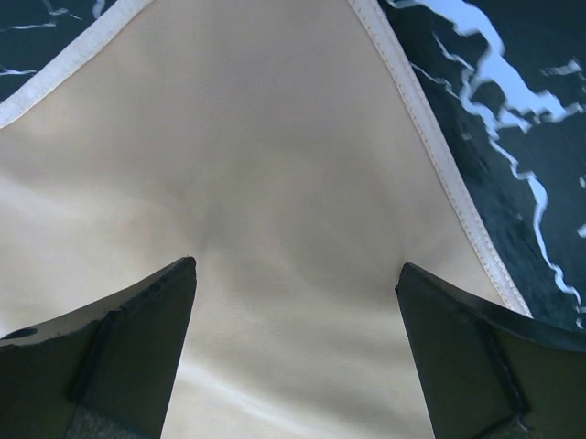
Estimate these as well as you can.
nearer item, the spot at (222, 291) vs the spot at (451, 39) ... the spot at (451, 39)
distance the spot at (469, 270) to the spot at (62, 73) ... 0.185 m
sensor-to-spot at (62, 73) distance ... 0.142 m
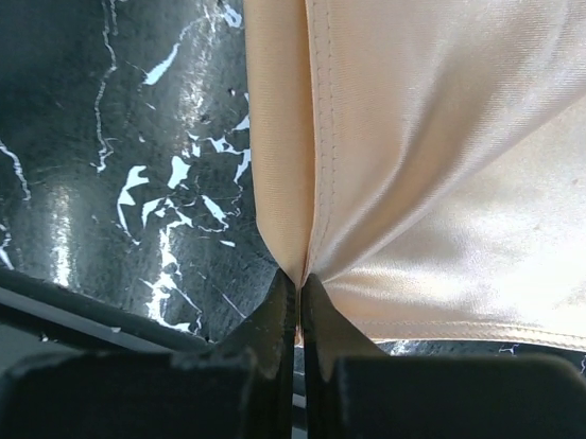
nearer item, the spot at (233, 127) vs the spot at (509, 22) ... the spot at (509, 22)
distance the spot at (509, 22) to the spot at (120, 199) ... 0.152 m
sensor-to-spot at (120, 199) distance ... 0.174 m
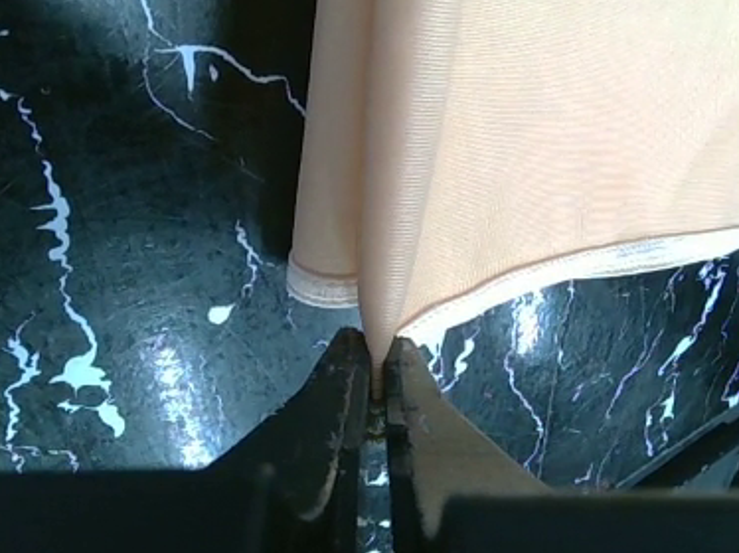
nearer item, the spot at (714, 271) vs the spot at (315, 93) ... the spot at (315, 93)
distance the spot at (651, 419) to the spot at (315, 93) ... 0.257 m
sensor-to-spot at (589, 419) distance ... 0.306 m
